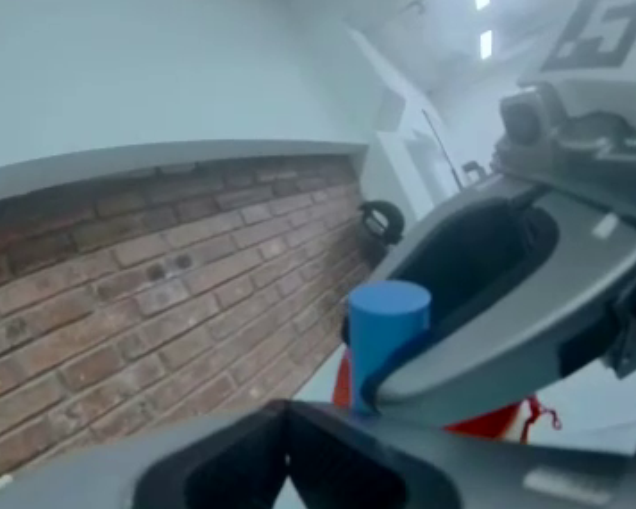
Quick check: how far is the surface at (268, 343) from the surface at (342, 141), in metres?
Looks like 0.830 m.
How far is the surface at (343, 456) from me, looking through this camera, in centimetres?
Roughly 7.1 cm from the viewpoint.
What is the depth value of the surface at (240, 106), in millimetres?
Maybe 660 mm.
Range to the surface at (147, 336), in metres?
Roughly 0.439 m.
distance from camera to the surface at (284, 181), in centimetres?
Maybe 91.5 cm.
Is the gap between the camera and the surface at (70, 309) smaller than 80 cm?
Yes
